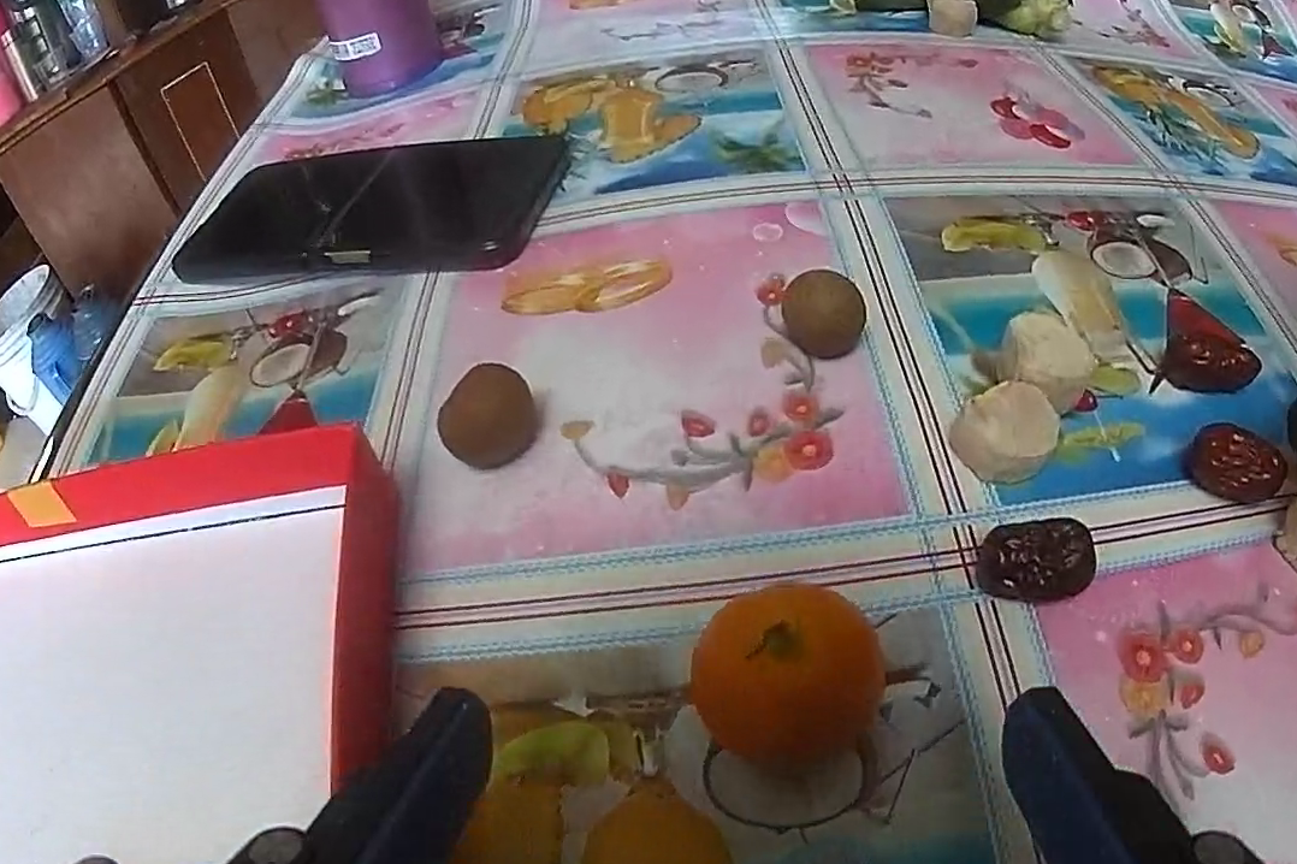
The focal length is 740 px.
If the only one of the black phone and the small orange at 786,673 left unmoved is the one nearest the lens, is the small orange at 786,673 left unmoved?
yes
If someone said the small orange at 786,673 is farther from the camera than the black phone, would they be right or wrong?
wrong
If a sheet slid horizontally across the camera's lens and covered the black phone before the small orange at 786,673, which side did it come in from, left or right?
left
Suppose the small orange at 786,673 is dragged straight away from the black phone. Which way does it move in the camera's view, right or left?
right
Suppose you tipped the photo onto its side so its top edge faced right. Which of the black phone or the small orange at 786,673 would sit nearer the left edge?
the small orange
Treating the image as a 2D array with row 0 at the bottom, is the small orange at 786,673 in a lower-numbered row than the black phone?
yes
